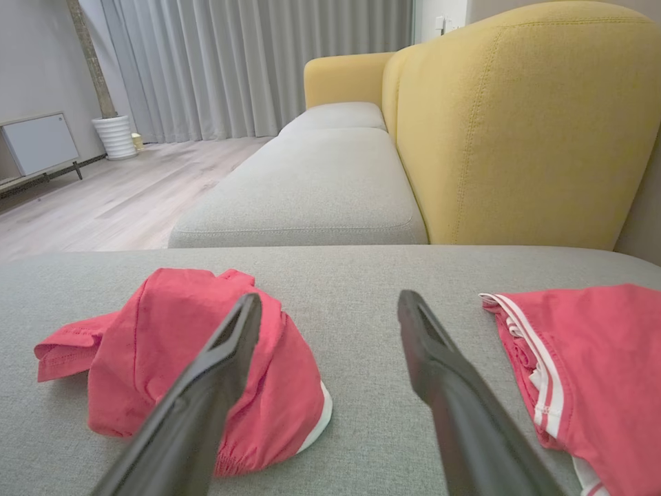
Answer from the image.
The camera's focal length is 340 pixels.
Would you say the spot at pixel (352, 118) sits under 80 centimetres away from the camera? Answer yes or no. no
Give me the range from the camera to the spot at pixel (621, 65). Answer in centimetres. 47.1 centimetres, roughly.
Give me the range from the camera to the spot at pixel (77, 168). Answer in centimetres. The camera is 261.8 centimetres from the spot at pixel (77, 168).
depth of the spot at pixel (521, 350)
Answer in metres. About 0.274 metres from the camera.
